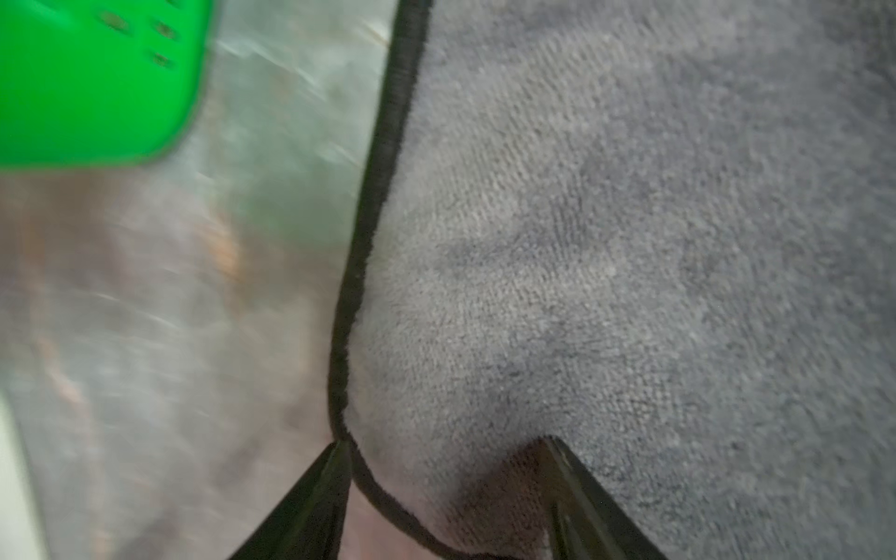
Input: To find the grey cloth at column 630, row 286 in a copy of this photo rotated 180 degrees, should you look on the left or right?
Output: Left.
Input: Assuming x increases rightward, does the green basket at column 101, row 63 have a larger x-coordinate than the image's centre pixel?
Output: No.
